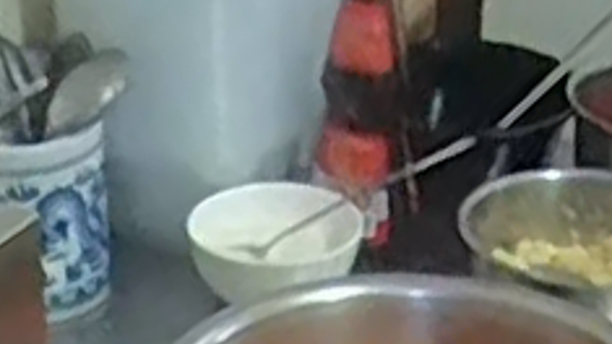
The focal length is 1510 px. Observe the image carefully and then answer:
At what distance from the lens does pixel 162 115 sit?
0.940 meters

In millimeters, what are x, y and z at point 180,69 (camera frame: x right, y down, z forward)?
(-77, -63, 941)

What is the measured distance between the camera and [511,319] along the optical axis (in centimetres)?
73.5

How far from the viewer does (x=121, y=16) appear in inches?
36.36

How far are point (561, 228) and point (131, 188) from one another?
26.9 cm

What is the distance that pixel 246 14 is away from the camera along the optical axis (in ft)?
3.172

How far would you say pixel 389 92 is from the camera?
975 mm

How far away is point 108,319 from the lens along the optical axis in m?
0.945

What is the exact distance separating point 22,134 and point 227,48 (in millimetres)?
145

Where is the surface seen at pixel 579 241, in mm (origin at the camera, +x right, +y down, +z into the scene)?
(171, 43, 942)

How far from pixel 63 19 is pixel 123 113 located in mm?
80

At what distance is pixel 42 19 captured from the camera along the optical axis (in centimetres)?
96.5

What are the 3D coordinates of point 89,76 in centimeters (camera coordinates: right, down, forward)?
(-12.9, -5.7, 90.8)

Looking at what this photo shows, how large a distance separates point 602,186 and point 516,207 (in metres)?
0.055

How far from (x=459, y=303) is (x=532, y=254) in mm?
218

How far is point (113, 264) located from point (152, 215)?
41 millimetres

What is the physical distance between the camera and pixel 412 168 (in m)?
1.009

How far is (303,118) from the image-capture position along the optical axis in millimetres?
1002
